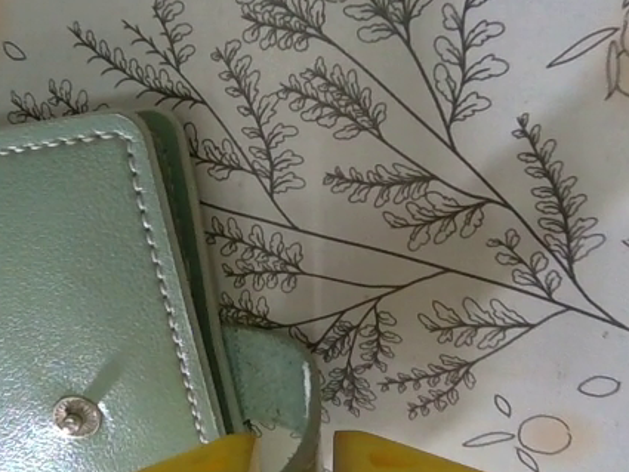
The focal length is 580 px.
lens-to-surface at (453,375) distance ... 106 mm.
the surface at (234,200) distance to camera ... 103 mm.
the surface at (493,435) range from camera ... 109 mm.
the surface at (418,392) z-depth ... 109 mm.
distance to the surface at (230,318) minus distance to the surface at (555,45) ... 30 mm.
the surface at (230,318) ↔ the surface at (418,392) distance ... 38 mm.
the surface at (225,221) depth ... 105 mm.
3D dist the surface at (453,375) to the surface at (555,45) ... 58 mm.
